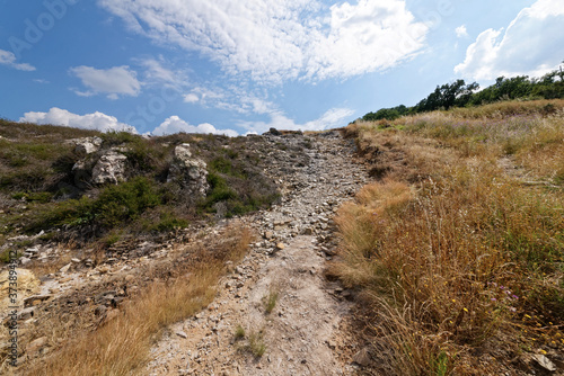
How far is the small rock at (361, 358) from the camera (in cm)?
188.5
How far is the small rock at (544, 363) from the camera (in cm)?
138.3
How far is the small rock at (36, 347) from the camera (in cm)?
229.5
